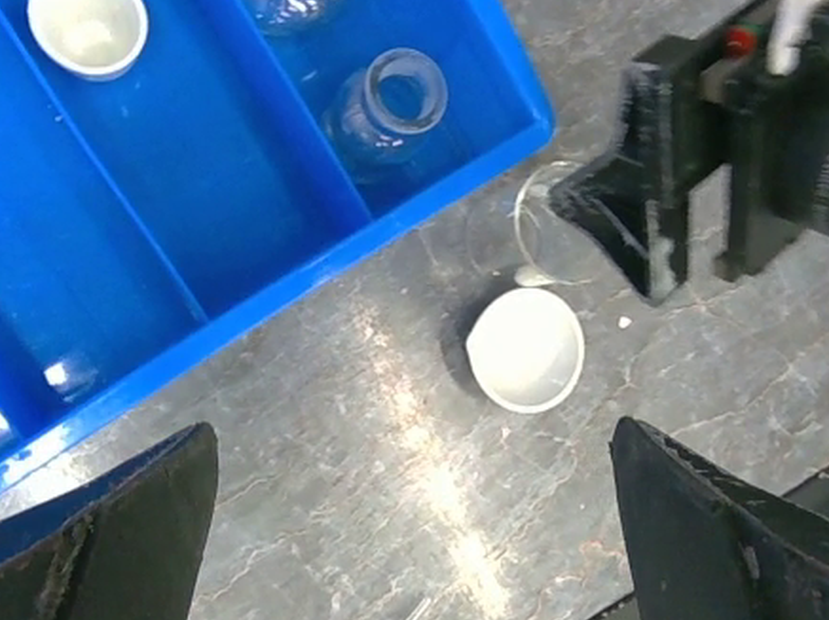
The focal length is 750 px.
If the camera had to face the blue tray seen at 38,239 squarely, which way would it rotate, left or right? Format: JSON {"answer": "left"}
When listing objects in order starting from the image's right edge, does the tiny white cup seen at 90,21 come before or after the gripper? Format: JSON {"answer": "after"}
